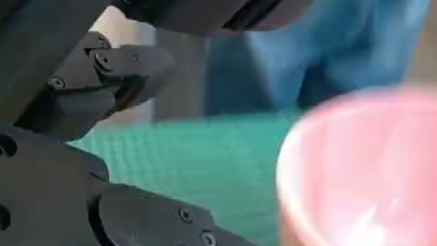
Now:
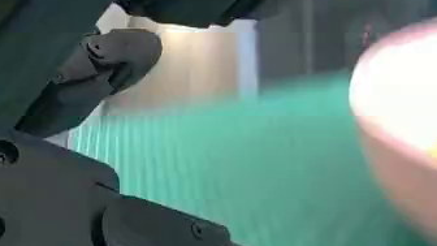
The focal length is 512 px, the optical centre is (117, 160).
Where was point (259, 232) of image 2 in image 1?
out of view
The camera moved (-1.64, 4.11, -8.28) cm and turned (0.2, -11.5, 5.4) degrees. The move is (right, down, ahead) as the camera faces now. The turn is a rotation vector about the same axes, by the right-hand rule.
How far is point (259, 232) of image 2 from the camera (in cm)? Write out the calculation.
In image 1: out of view, so can't triangulate
Depth by eye ≈ 34.3 cm
